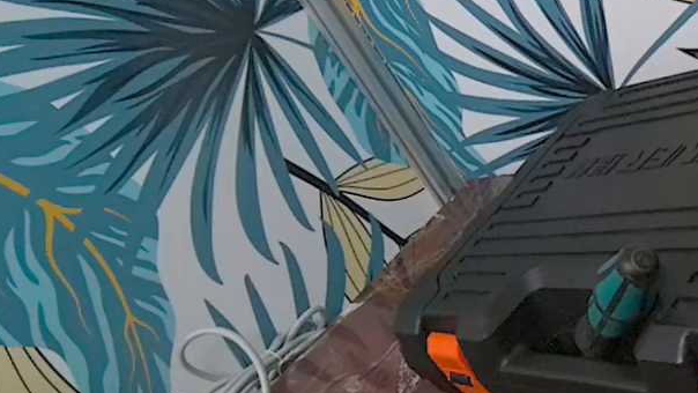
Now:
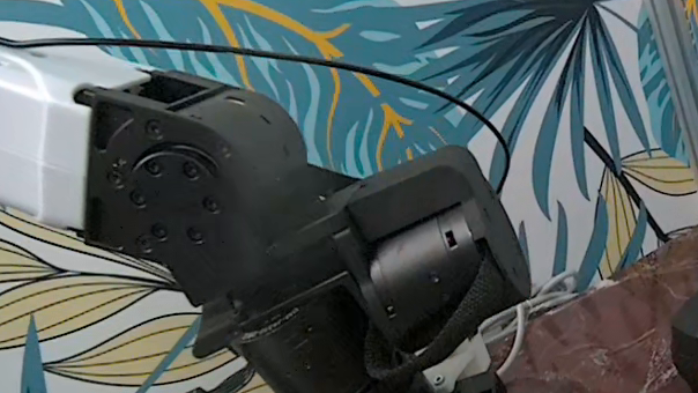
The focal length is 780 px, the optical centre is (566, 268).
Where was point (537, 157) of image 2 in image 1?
[242, 205]
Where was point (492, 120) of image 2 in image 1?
[178, 181]
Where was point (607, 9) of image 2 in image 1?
[272, 34]
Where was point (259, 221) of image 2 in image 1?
moved
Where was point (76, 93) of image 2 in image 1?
moved
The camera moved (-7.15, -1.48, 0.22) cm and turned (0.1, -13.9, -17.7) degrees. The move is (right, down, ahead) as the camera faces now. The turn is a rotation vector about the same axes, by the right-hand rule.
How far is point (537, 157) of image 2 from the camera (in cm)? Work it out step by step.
Same point in image 1: (242, 205)
Lens distortion: small, but non-square pixels can throw off triangulation
Estimated depth ≈ 87.1 cm
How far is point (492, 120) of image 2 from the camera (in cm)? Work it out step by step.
Same point in image 1: (178, 181)
Lens distortion: small, but non-square pixels can throw off triangulation
Estimated depth ≈ 83.8 cm
